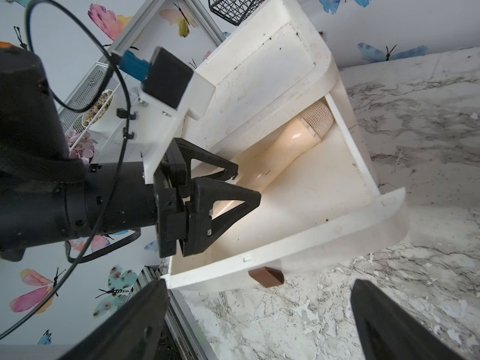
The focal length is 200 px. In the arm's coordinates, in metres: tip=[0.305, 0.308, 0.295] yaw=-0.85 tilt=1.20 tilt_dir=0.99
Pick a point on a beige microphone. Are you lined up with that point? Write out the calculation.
Beige microphone: at (309, 125)
Spot straight below the gripper: (371, 329)
Error right in the picture ≈ 0.027 m, ignoring height (the point only appears left of the landing spot because of the viewpoint)
Error up in the picture ≈ 0.175 m
Picture right, in the arm's axes = (cos(yaw), sin(yaw)) = (cos(-0.85), sin(-0.85)) = (0.660, -0.751)
Picture up, in the arm's axes = (-sin(yaw), cos(yaw)) = (0.751, 0.660)
Move = error right × picture right + error up × picture up = 0.027 × (0.660, -0.751) + 0.175 × (0.751, 0.660) = (0.149, 0.095) m
Goal = tip + move = (0.305, 0.308) + (0.149, 0.095) = (0.454, 0.403) m
Length of the move = √(0.149² + 0.095²) = 0.177 m
Lined up (within 0.02 m)? 0.177 ≥ 0.02, so no
